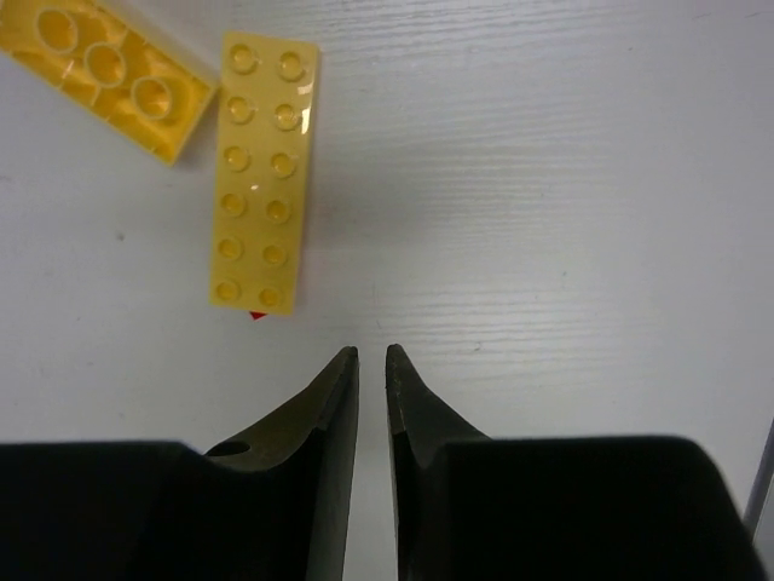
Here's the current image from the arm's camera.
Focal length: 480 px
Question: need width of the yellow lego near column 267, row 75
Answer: Around 3.1 centimetres, I'd say.

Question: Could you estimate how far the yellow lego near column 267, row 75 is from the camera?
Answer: 15.4 centimetres, roughly.

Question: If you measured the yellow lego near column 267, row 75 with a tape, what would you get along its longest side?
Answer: It comes to about 9.3 centimetres.

